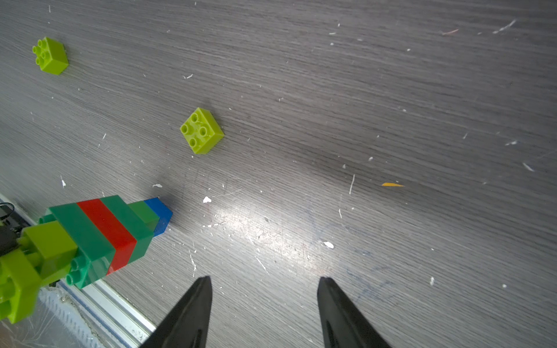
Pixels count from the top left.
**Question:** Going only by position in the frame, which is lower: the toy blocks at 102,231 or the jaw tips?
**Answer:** The jaw tips are lower in the frame.

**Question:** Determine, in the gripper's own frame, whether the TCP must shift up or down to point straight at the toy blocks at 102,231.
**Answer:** Move the gripper down.

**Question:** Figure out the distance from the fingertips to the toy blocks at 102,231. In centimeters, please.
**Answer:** Looks like 16.9 centimeters.

